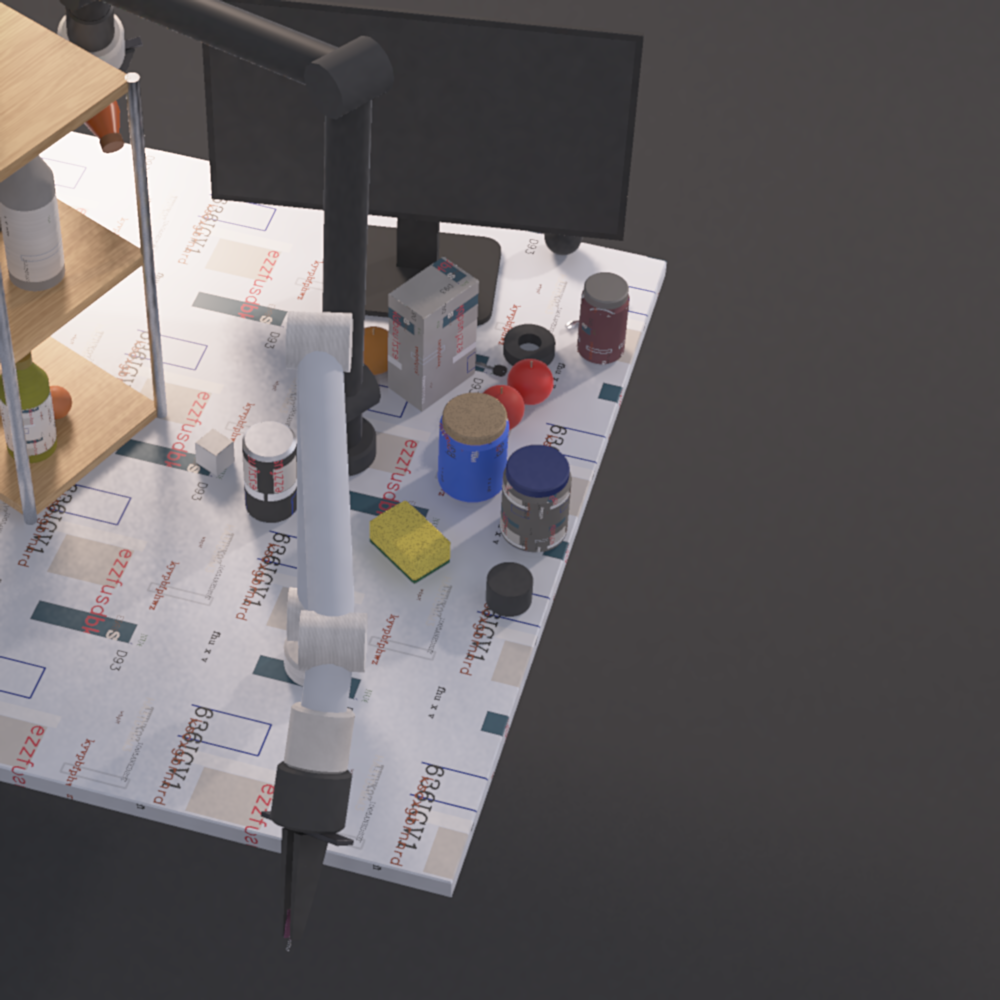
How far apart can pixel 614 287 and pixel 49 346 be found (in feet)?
2.414

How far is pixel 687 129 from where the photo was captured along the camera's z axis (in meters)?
4.690

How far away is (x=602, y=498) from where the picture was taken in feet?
13.423

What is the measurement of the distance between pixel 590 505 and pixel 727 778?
55.1cm

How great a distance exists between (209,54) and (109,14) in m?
0.188

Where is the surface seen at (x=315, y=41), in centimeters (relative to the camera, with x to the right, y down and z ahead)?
(-20.1, -49.9, 282.4)

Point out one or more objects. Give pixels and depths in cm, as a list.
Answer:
- cylinder [509, 589]: 309.5 cm
- sponge [409, 541]: 313.9 cm

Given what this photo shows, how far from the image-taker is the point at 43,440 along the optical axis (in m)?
3.209

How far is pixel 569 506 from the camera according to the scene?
316.9cm

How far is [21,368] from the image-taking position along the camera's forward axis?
10.260 ft

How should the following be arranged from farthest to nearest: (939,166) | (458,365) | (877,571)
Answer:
1. (939,166)
2. (877,571)
3. (458,365)

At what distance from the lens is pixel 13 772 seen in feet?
9.660

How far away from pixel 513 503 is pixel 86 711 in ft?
1.851

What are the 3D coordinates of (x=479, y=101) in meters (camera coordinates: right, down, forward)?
(-0.026, -0.500, 3.256)

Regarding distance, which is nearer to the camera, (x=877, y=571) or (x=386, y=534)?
(x=386, y=534)

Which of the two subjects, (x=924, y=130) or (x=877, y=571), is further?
(x=924, y=130)

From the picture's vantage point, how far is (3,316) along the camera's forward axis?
2917 mm

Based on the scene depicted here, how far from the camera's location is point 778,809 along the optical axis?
3.710 meters
